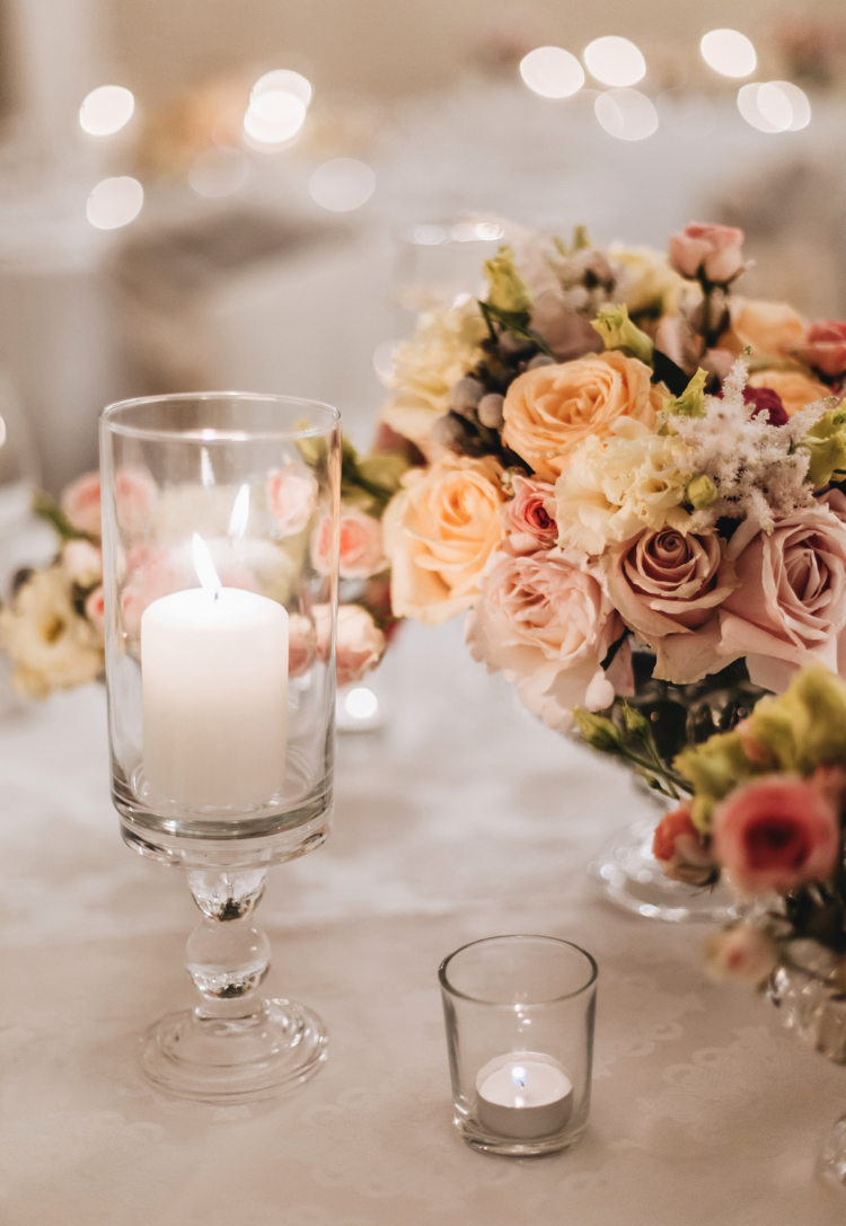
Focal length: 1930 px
Give me the depth of the small glass votive holder at pixel (519, 1042). Roughly is fine. Say it as you would aloud.
six hundred nine millimetres

how far away is the glass candle holder at pixel (223, 696) from the camera in this shot
Roughly is fine. Say it as you would aloud.
six hundred twenty-eight millimetres

How far is the blush pink rose at pixel (546, 631) located from the spot at (71, 910)? Roughly is fine. Say it as you would aloud.
two hundred thirty-one millimetres

What's the camera's distance to the spot at (212, 832)? Roughly is fine. Say it as you would aloud.
six hundred twenty-three millimetres

Report the point-to-point distance between the glass pedestal base at pixel (235, 1052) and the small glass votive holder at pixel (519, 1042). Roughly is fine. Say it as you would aloud.
one hundred six millimetres

how far away is the blush pink rose at pixel (546, 631) from the camera in this shot
Roughly is fine. Say it as you would aloud.
six hundred forty-two millimetres

If I drew a straight line from the spot at (287, 626) to the glass candle holder at pixel (223, 696), how long would it be? Roughly is fine. Say it as you would aloud.
thirty-two millimetres

closest to cam between the spot at (287, 626) and the spot at (71, 910)?
the spot at (287, 626)

